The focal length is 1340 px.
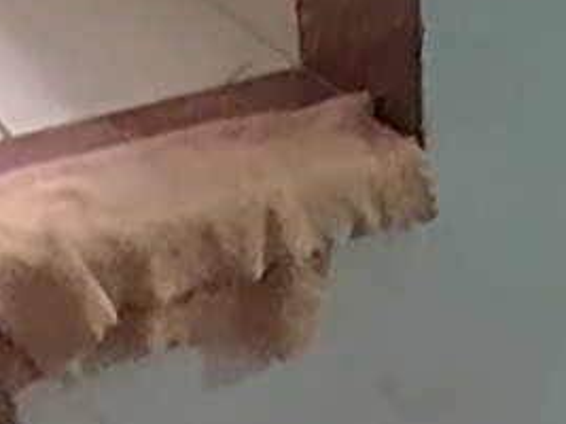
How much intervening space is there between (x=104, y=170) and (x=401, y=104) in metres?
0.168

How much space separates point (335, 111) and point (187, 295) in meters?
0.179

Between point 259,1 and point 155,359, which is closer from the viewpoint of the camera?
point 155,359

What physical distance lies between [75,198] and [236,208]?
89 mm

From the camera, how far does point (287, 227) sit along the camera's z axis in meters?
0.730

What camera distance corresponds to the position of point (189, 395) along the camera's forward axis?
0.781m

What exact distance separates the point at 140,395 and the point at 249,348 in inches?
2.70

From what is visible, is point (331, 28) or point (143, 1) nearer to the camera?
point (331, 28)

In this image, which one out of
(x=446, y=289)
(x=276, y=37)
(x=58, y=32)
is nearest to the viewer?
(x=276, y=37)

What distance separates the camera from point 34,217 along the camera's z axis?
0.696 metres

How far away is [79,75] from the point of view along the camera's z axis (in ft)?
4.269

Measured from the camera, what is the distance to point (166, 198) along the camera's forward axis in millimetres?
733

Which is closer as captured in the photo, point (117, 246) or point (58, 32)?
point (117, 246)

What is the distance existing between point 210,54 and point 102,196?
335mm

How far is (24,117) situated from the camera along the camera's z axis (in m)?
0.891

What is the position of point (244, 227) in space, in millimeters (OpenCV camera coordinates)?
(-21, 9, 725)

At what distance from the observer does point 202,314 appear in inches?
28.93

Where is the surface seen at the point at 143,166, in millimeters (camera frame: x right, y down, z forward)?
(-80, -26, 759)

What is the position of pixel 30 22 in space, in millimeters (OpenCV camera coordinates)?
(-257, -194, 1357)

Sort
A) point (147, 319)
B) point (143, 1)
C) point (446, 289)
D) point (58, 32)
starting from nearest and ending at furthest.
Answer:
point (147, 319) → point (446, 289) → point (143, 1) → point (58, 32)

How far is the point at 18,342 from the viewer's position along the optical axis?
26.80 inches

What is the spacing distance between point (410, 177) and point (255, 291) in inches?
4.70

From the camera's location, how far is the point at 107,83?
125.8cm
